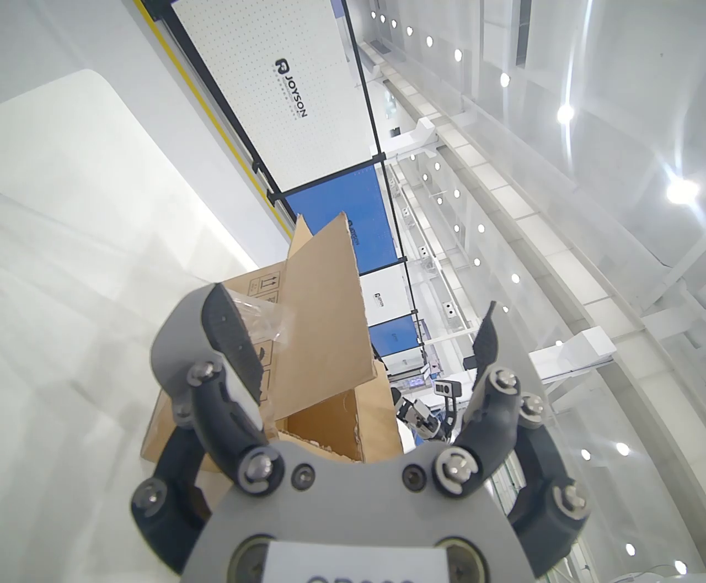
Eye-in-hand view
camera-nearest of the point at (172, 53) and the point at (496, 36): The point at (172, 53).
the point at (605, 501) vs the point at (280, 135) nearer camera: The point at (280, 135).
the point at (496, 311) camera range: 0.11 meters.
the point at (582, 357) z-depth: 4.23 meters.
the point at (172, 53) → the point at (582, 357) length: 6.21 meters.
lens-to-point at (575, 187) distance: 4.50 meters.
